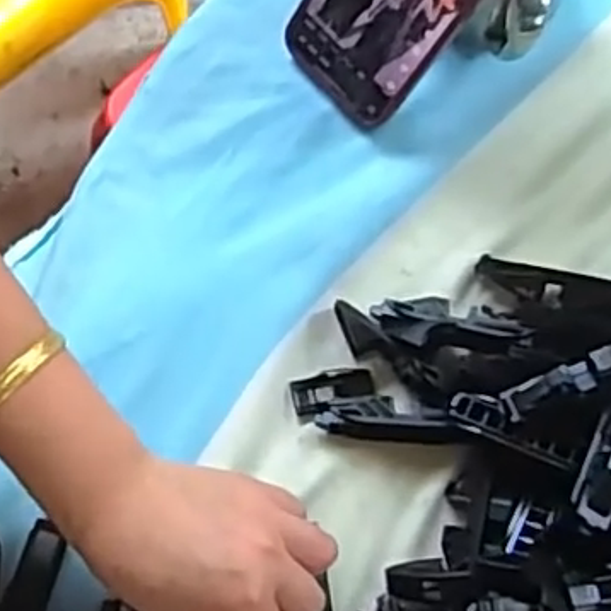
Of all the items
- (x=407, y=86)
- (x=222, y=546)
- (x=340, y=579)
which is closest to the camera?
(x=222, y=546)

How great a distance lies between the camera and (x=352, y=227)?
528mm

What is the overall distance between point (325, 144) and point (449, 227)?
8.2 centimetres

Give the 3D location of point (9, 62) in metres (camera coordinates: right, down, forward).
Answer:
(-0.317, -0.260, 1.040)

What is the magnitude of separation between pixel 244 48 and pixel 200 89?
37mm

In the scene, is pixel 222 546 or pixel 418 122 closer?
pixel 222 546

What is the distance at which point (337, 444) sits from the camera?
0.503 metres

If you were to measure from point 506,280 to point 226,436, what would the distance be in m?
0.164

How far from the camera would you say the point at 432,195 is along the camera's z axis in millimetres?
536

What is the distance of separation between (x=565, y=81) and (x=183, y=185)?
223mm

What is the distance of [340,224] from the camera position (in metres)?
0.528

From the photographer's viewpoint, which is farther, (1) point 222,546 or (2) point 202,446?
(2) point 202,446

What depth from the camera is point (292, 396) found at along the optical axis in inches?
19.86

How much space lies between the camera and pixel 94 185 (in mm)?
534

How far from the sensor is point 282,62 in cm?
55.5

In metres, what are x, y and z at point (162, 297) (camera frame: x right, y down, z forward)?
(-0.075, -0.004, 0.513)

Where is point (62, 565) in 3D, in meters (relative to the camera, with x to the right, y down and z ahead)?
(-0.118, 0.126, 0.472)

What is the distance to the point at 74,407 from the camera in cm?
40.2

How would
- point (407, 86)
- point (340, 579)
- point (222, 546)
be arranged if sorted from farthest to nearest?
point (407, 86)
point (340, 579)
point (222, 546)

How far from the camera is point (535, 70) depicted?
564 mm

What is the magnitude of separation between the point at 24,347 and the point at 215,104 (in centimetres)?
21.1

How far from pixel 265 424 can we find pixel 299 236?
101mm

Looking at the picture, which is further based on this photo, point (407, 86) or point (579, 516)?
point (407, 86)
